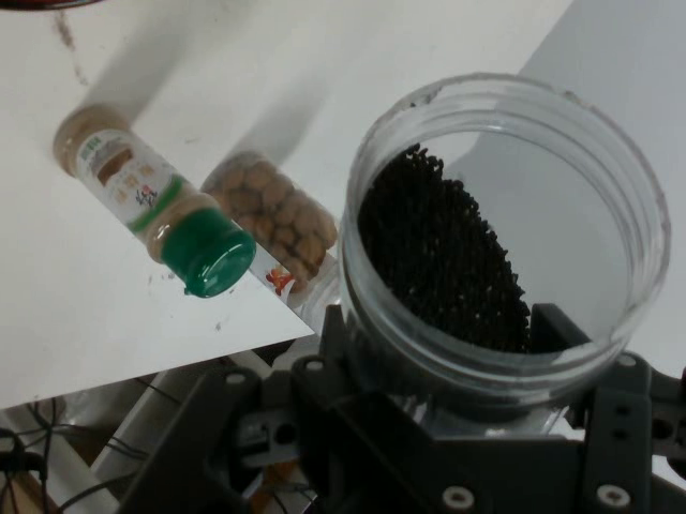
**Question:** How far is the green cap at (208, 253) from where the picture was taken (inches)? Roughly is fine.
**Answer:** 11 in

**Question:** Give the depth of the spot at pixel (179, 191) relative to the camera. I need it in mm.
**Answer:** 286 mm

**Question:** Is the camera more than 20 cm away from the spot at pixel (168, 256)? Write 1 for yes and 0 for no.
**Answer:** 1

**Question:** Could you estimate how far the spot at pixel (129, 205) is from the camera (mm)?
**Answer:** 286 mm

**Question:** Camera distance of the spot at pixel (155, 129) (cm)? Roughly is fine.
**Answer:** 35 cm

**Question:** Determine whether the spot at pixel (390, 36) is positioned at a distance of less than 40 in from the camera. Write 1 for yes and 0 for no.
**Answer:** 1

